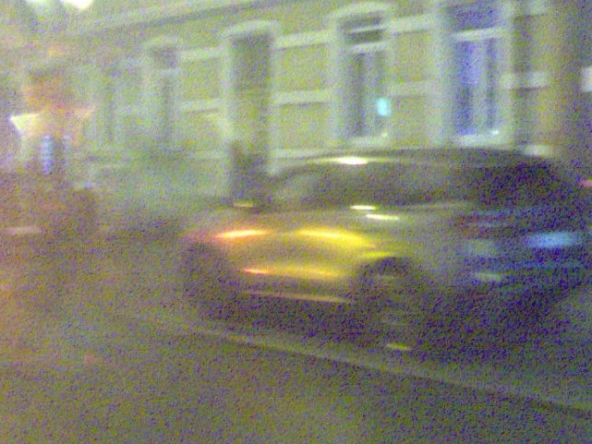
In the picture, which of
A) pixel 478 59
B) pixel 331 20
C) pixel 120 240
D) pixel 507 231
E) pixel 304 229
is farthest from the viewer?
pixel 120 240

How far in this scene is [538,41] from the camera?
11884mm

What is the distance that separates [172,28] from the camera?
19143mm

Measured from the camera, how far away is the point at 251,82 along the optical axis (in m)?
18.1

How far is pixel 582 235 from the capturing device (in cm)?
735

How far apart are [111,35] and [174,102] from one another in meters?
2.59

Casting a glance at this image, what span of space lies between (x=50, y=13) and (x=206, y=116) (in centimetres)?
716

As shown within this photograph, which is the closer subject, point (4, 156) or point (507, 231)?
point (507, 231)

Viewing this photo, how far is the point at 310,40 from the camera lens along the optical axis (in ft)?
51.4

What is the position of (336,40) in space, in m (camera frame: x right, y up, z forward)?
(0.69, 2.93, 15.26)

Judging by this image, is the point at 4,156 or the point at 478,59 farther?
the point at 4,156

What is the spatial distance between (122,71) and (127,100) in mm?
647

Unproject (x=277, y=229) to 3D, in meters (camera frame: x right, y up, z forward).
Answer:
(-0.13, -0.06, 8.74)

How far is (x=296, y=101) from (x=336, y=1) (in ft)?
6.18

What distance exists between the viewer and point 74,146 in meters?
22.6

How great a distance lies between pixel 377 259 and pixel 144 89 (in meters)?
13.3

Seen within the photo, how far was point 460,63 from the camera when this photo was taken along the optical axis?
1356 centimetres

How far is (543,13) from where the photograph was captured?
464 inches

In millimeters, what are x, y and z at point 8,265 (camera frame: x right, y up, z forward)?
(-4404, -623, 15907)

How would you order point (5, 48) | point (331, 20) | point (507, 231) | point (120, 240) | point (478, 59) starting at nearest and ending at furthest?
point (507, 231) → point (478, 59) → point (331, 20) → point (120, 240) → point (5, 48)

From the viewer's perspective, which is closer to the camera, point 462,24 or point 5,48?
point 462,24

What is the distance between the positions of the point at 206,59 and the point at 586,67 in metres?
8.56

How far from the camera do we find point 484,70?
513 inches
